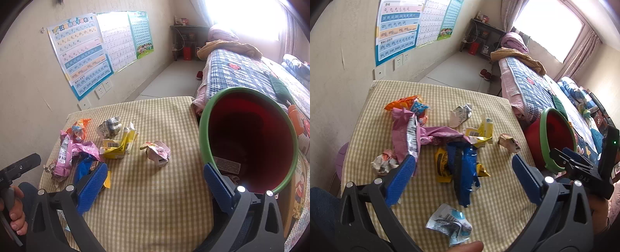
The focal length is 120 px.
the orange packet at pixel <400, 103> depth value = 0.270 metres
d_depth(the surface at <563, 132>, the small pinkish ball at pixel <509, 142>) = 0.085 metres
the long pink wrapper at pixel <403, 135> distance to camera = 0.205 metres
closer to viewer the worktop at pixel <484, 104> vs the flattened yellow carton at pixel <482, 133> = the flattened yellow carton
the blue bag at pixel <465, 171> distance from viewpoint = 0.197 metres
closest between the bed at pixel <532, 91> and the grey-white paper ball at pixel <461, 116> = the grey-white paper ball
